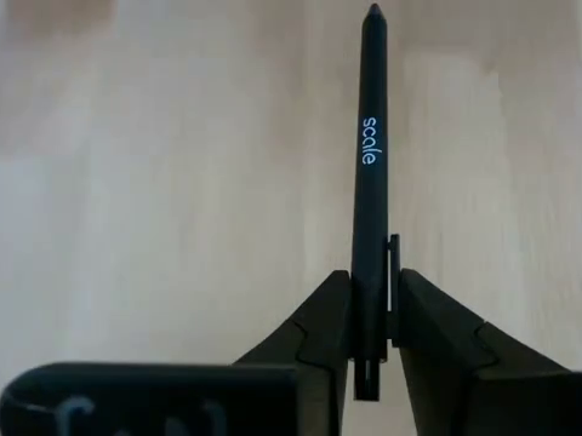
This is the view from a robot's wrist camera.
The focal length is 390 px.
Q1. Report the depth value at the black pen seen at [369, 182].
A1. 4.4 in.

Q2. Please report the distance between the lens and the spot at pixel [513, 99].
A2. 7.1 in.

Q3. what depth is the spot at pixel [429, 182] at
A3. 6.6 in.

Q4. How far does the spot at pixel [79, 212] lie from the point of view of this shot?
A4. 6.6 in.

Q5. Is the distance from the camera to the spot at pixel [392, 122] greater than the distance to the spot at pixel [378, 70]? Write 1 for yes and 0 for no.
A5. 1

Q6. how far is the black pen seen at [369, 182] from the spot at pixel [79, 212] in real life
A6. 4.8 in.

